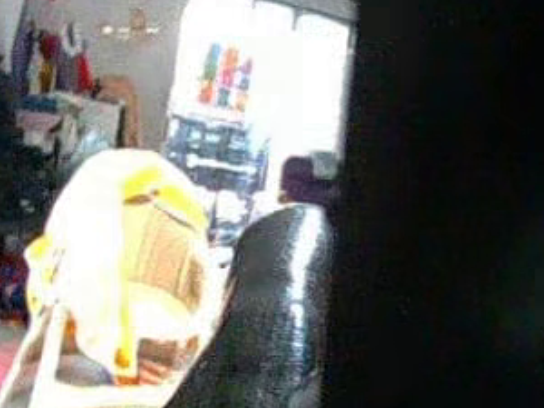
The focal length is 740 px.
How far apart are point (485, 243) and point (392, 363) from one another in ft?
0.035

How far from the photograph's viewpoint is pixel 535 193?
43mm

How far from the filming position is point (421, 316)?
0.048 metres

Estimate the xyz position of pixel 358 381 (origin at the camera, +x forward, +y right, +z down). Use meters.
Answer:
(0.051, 0.006, 0.012)

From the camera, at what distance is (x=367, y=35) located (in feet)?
0.143

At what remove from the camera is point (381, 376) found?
0.164 feet

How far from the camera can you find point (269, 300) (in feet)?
0.260

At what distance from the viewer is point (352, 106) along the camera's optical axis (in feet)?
0.149

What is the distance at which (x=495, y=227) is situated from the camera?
4.4 centimetres

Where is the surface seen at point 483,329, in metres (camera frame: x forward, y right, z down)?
(0.047, 0.013, 0.008)

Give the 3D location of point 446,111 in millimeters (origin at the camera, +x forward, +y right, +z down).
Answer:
(43, 10, -5)

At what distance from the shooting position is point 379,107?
44 mm

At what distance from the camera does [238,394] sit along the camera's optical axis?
0.219 feet
